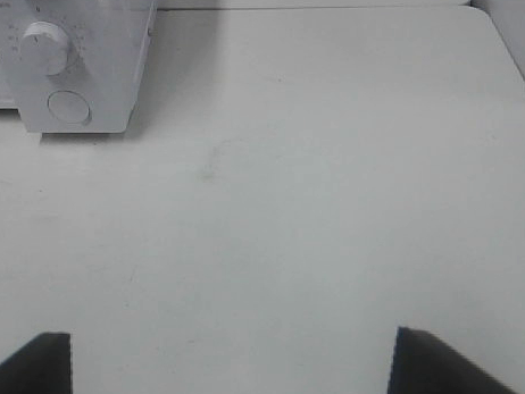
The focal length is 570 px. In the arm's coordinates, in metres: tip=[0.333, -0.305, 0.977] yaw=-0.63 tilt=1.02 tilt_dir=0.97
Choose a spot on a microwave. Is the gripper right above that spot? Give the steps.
Microwave: pixel (61, 53)
Going straight down, the gripper lands: below the picture
Gap right in the picture ≈ -0.131 m
Gap up in the picture ≈ 0.327 m
Picture right, in the arm's axes = (cos(yaw), sin(yaw)) = (cos(-0.63), sin(-0.63)) = (0.808, -0.589)
Picture up, in the arm's axes = (-sin(yaw), cos(yaw)) = (0.589, 0.808)
Move = gap right * picture right + gap up * picture up = -0.131 * (0.808, -0.589) + 0.327 * (0.589, 0.808) = (0.087, 0.341) m
Target = tip + move = (0.333, -0.305) + (0.087, 0.341) = (0.420, 0.036) m
Distance to move = sqrt(0.087^2 + 0.341^2) = 0.352 m
Lined up (within 0.02 m)? 0.352 >= 0.02, so no
